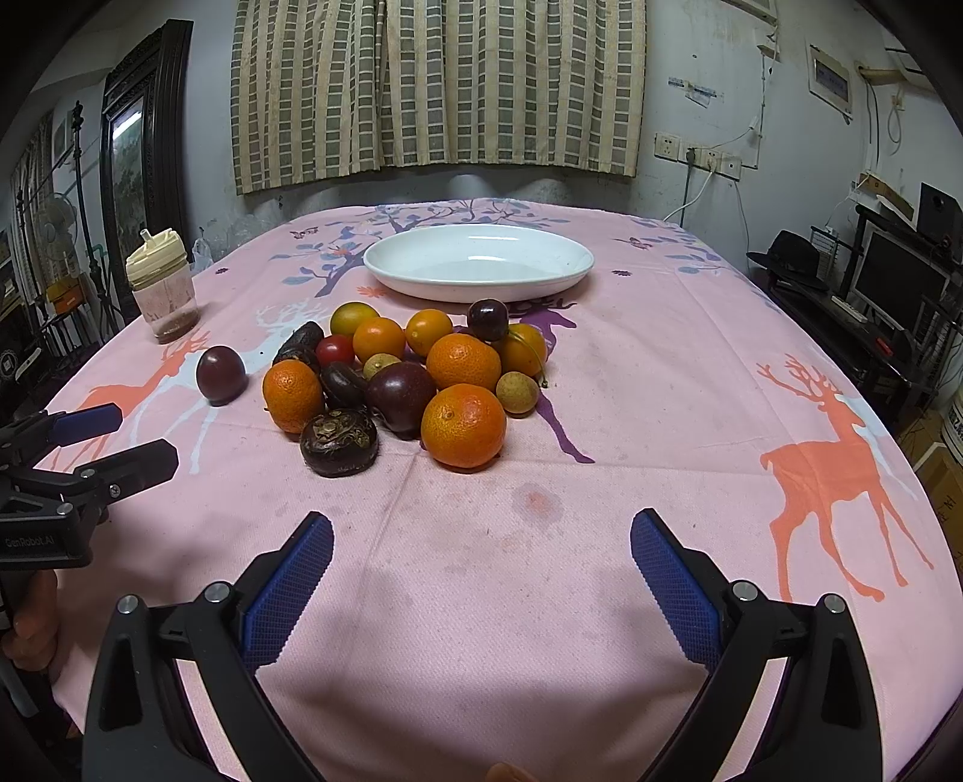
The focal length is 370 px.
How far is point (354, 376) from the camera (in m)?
0.210
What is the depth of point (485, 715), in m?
0.095
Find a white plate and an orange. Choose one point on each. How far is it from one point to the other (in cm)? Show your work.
White plate: at (473, 261), depth ≈ 43.6 cm
Orange: at (463, 424), depth ≈ 17.6 cm
Difference in the image plane ≈ 19.1 cm
Depth difference = 43.6 - 17.6 = 26.0 cm
Distance = sqrt(difference in the image plane^2 + depth difference^2) = sqrt(19.1^2 + 26.0^2) = 32.3 cm
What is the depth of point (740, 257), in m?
1.057
